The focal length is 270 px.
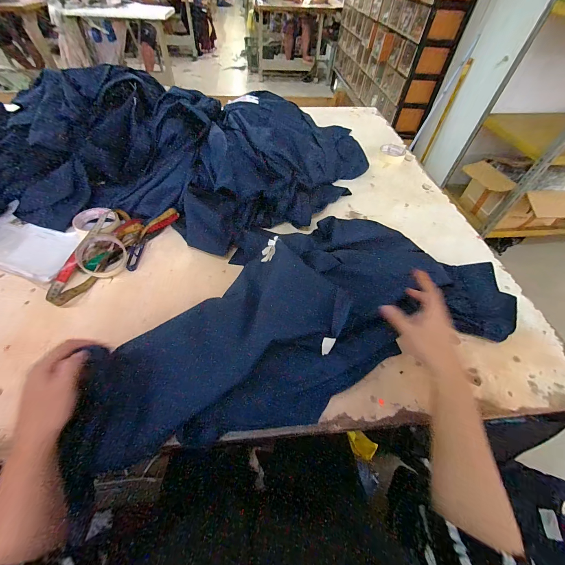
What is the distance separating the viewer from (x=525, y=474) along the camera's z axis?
58.9 centimetres

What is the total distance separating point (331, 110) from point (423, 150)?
1209 mm

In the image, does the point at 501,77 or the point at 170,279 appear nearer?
the point at 170,279

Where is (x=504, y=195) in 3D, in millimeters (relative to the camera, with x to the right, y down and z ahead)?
(1160, -450, 1401)

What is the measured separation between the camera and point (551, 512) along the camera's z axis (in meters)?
0.56

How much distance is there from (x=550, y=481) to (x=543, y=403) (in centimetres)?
35.3

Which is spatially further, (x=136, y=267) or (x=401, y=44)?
(x=401, y=44)

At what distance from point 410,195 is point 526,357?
1.537 ft

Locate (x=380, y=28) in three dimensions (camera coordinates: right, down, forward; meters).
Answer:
(0.752, -1.944, 2.050)

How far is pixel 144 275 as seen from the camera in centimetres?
53.1

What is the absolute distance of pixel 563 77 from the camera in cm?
111.7

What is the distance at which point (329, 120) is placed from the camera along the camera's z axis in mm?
1024

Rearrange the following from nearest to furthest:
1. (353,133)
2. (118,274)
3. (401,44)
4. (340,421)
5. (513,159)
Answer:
(340,421), (118,274), (353,133), (513,159), (401,44)

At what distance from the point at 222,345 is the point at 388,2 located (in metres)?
2.79

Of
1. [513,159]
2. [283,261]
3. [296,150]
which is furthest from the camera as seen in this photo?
[513,159]

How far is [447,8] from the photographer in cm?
155.1

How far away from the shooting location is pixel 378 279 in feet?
1.51

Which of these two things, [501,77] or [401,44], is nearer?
[501,77]

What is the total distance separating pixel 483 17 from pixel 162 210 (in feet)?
6.87

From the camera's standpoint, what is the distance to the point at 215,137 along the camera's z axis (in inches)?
24.78

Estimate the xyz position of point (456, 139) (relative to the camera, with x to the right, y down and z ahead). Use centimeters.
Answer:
(108.2, -88.9, 167.2)

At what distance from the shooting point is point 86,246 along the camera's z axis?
0.53m

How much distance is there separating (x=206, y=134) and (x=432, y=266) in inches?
22.66
